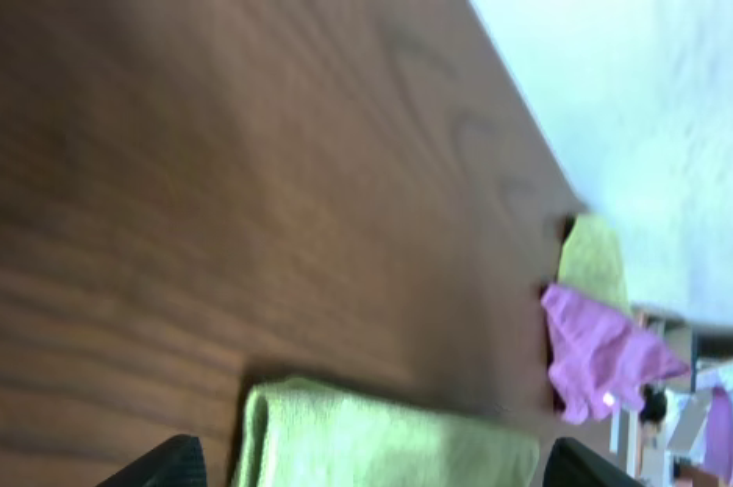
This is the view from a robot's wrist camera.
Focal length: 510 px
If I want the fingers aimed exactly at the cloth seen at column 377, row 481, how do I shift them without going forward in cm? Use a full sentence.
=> The alignment correction needed for the cloth seen at column 377, row 481 in the gripper frame is 0.5 cm to the right and 13.6 cm down.
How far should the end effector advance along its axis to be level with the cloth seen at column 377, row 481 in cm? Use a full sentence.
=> Only counting the approach direction, the cloth seen at column 377, row 481 is forward of the fingertip plane by 11.9 cm.
